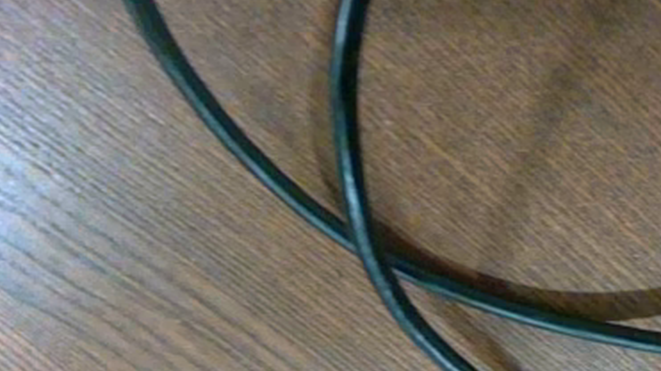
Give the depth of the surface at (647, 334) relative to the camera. It's roughly 134 millimetres from the lens.
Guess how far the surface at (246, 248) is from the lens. I'd say 160 millimetres.
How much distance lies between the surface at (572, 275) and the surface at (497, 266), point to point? It comes to 20 millimetres.
